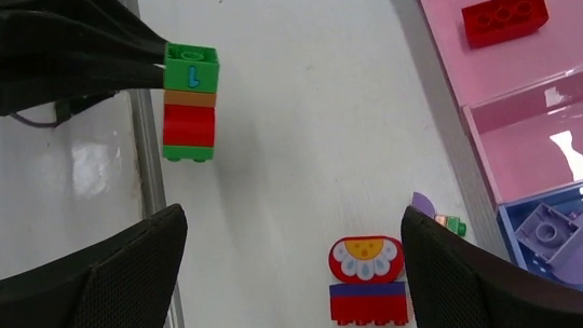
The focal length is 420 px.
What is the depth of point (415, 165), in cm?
38.4
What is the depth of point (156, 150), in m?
0.502
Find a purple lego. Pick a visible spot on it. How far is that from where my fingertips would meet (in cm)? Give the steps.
Where the fingertips would meet: pixel (292, 216), depth ≈ 14.9 cm
Purple lego: pixel (548, 233), depth ≈ 29.4 cm
Forward = object depth - fingertip depth = 29.4 - 14.9 = 14.5 cm
Right of the fingertips ≈ 17.4 cm
Down from the fingertips ≈ 2.9 cm
Distance = sqrt(forward^2 + right^2 + down^2) = sqrt(14.5^2 + 17.4^2 + 2.9^2) = 22.8 cm
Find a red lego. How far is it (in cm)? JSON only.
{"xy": [507, 17], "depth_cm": 36.3}
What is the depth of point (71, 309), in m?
0.079
